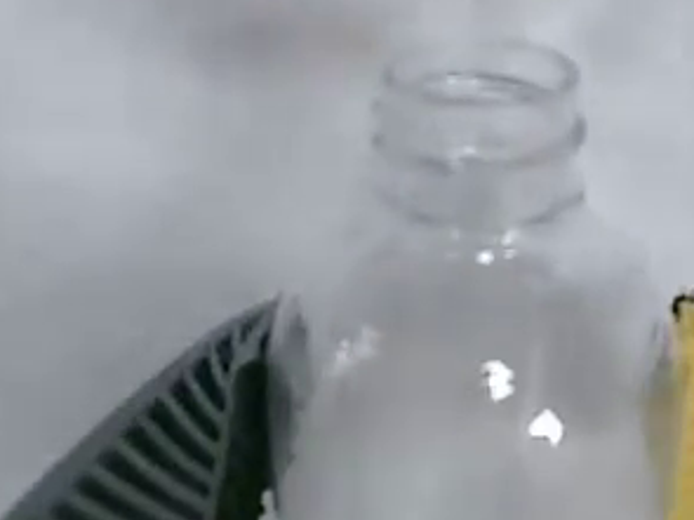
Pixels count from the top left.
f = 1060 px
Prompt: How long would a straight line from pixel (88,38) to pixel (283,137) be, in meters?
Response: 0.025

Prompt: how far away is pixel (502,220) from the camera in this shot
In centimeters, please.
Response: 13.6

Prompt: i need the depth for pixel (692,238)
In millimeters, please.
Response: 125

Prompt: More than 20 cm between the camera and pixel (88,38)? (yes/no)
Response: no

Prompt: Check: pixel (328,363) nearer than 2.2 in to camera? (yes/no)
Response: no

